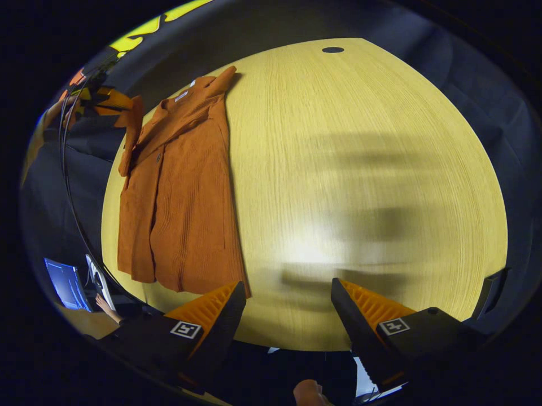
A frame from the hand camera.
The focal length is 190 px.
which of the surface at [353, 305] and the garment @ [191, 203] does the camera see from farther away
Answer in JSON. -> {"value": "garment @ [191, 203]"}
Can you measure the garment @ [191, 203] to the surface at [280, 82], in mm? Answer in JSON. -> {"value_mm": 302}
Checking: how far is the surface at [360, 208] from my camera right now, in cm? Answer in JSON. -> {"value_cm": 17.6}
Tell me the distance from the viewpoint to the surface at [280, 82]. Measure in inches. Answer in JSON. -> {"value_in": 11.1}
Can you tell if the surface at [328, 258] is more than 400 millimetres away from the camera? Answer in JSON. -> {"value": false}
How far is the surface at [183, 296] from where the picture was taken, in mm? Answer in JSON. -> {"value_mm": 247}
